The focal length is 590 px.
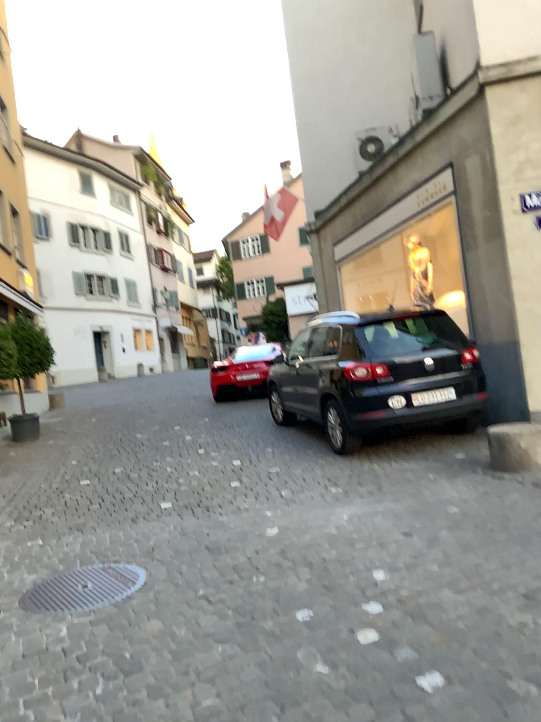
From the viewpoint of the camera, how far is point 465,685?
90.0 inches

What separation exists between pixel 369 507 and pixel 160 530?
5.46 ft

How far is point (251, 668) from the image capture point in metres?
2.50

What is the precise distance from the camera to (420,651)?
2.54m

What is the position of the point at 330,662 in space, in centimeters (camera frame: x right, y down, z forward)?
(25, 131, 250)

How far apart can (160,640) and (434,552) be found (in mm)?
1806

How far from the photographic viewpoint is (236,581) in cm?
343

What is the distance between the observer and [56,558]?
4.11m

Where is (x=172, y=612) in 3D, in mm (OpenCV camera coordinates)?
(-509, 1351, 3094)

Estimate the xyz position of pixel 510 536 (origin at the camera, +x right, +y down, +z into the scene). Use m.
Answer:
(1.61, 1.22, 3.97)

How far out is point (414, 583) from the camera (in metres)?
3.25

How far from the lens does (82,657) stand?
2703mm

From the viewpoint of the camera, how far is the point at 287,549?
12.8 feet

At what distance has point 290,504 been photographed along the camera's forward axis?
4.98 meters
